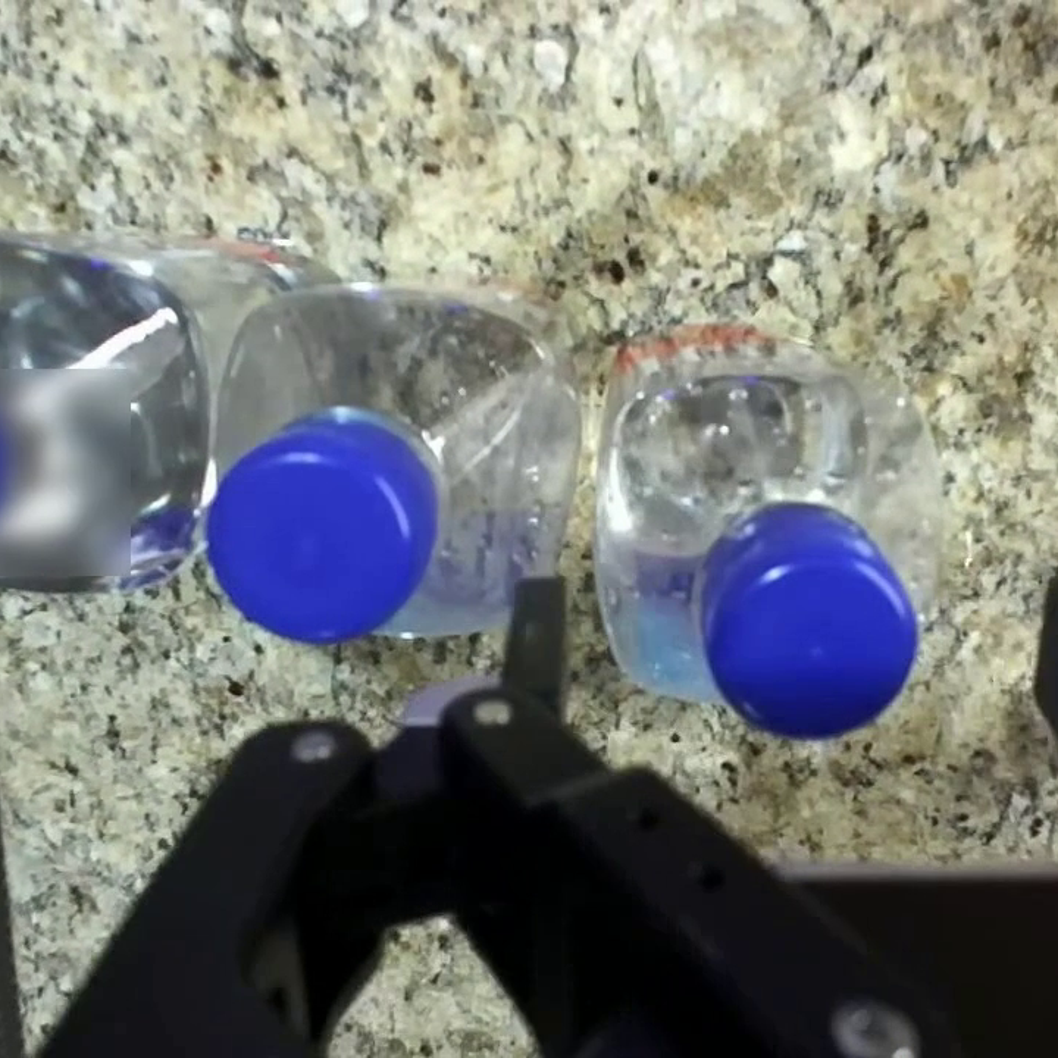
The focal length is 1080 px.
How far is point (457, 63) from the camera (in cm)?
29.9
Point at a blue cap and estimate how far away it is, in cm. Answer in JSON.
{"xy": [807, 614], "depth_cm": 14.6}
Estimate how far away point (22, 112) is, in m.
0.302
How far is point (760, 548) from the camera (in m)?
0.150
